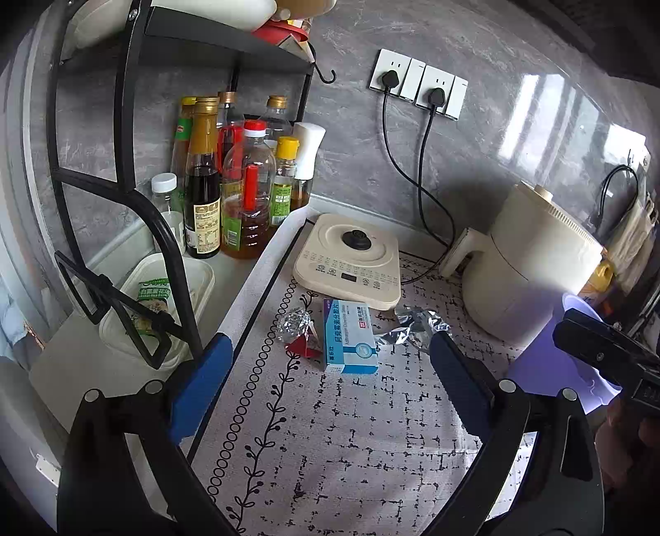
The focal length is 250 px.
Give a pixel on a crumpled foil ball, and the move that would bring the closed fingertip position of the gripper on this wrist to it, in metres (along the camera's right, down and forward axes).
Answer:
(294,324), offset (-0.044, 0.040, 0.179)

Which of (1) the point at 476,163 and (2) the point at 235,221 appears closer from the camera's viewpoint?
(2) the point at 235,221

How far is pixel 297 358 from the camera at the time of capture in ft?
0.953

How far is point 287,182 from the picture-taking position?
0.414 meters

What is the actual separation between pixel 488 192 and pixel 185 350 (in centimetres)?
60.1

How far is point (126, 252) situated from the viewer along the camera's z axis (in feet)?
0.969

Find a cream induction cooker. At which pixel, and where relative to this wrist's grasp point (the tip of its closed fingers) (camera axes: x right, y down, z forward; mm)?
(351, 260), offset (37, -42, 293)

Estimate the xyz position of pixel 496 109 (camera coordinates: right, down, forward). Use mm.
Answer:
(328, -304, 346)

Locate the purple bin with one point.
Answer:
[578,363]

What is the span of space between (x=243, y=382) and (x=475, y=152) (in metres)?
0.551

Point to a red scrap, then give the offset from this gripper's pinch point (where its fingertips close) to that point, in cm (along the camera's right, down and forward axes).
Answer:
[301,345], offset (-3.4, 6.6, 17.1)

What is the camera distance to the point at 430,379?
30.2cm

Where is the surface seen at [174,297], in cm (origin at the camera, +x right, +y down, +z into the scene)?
(-11.5, 2.4, 16.3)

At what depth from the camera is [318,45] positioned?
348 mm

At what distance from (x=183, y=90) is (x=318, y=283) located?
0.391 m

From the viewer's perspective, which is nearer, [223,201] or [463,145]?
[223,201]

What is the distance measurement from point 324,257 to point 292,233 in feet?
0.330

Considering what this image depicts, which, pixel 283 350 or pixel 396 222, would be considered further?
pixel 396 222

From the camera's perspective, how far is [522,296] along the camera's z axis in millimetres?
321

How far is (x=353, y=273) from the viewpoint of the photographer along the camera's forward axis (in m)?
0.399

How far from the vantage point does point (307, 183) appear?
1.529ft

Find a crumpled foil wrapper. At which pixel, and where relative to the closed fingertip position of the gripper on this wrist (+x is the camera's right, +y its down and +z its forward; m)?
(417, 328), offset (0.127, 0.058, 0.212)
